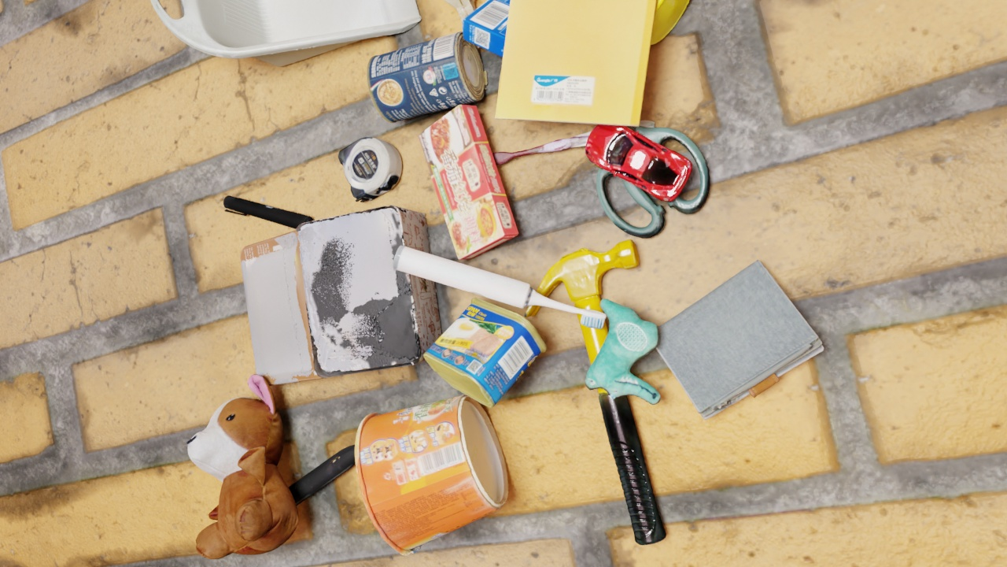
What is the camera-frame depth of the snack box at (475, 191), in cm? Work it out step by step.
Opposite edges: (444, 114), (489, 249)
Actual size across the line of sight ≈ 15.5 cm
Size in pixels = sqrt((489 - 444)^2 + (249 - 114)^2) = 142 px
Focal length ≈ 720 px
Distance from the camera = focal length * actual size / size in pixels = 720 * 15.5 / 142 = 78.6 cm
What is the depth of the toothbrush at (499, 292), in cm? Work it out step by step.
Opposite edges: (395, 257), (605, 320)
Actual size across the line of sight ≈ 22.2 cm
Size in pixels = sqrt((605 - 395)^2 + (320 - 257)^2) = 219 px
Distance from the camera = focal length * actual size / size in pixels = 720 * 22.2 / 219 = 73.0 cm
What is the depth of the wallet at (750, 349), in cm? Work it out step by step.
Opposite edges: (679, 382), (794, 305)
Actual size across the line of sight ≈ 13.3 cm
Size in pixels = sqrt((794 - 679)^2 + (382 - 305)^2) = 138 px
Distance from the camera = focal length * actual size / size in pixels = 720 * 13.3 / 138 = 69.4 cm
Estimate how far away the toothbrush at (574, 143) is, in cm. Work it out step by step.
Opposite edges: (495, 160), (655, 123)
Actual size across the line of sight ≈ 17.3 cm
Size in pixels = sqrt((655 - 495)^2 + (160 - 123)^2) = 164 px
Distance from the camera = focal length * actual size / size in pixels = 720 * 17.3 / 164 = 76.0 cm
